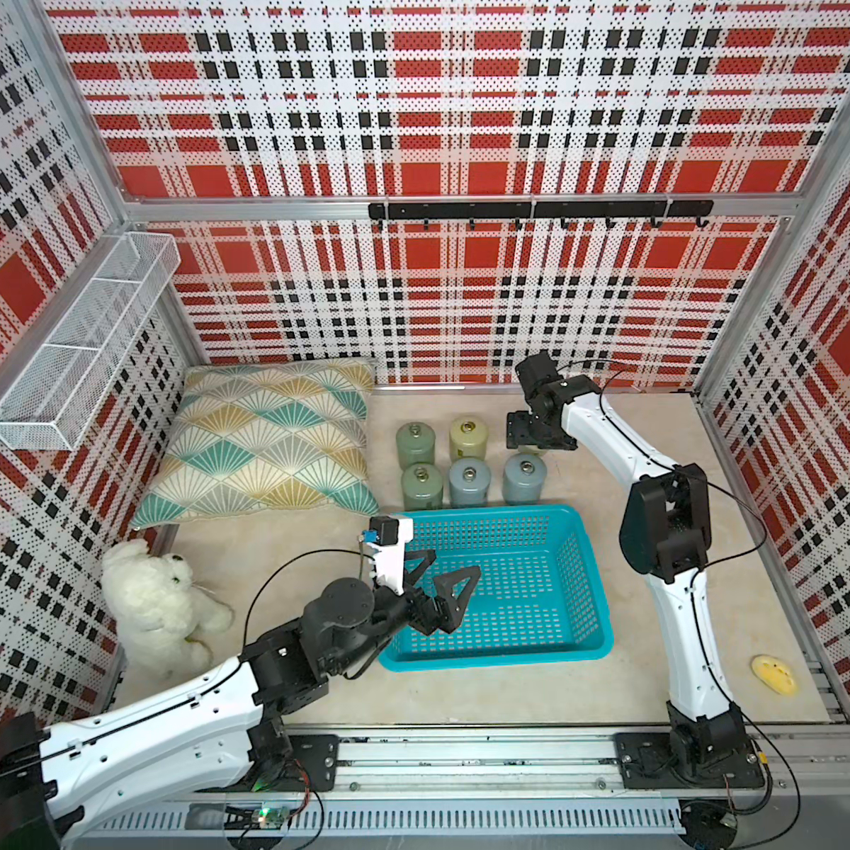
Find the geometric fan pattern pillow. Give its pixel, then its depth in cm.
(281, 436), 93.6 cm
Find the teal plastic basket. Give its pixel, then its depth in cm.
(535, 597), 91.2 cm
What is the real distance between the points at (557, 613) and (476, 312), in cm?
64.0
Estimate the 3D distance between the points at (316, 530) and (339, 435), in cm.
19.4
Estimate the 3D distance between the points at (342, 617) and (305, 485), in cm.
42.3
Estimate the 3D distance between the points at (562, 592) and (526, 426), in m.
0.299
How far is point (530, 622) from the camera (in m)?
0.883
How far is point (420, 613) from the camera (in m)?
0.620
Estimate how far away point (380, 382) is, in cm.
129.2
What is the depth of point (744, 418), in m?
1.132
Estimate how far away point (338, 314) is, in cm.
113.8
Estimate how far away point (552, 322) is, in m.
1.160
